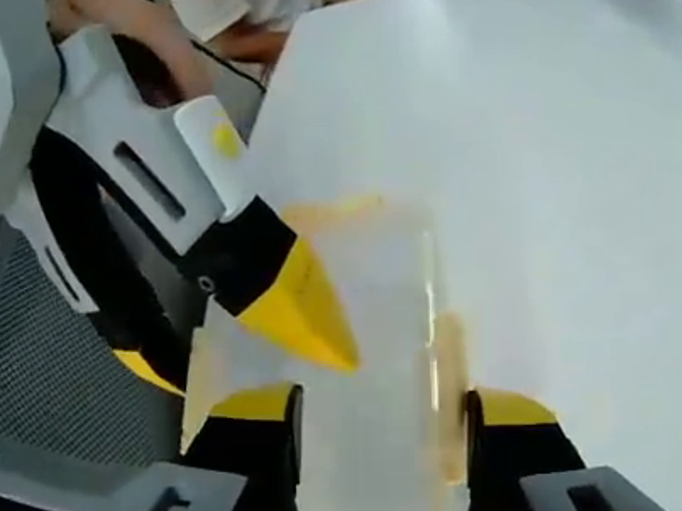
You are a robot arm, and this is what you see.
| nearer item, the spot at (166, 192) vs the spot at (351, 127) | the spot at (166, 192) |
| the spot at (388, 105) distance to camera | 299 millimeters |
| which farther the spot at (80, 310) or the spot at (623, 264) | the spot at (623, 264) |
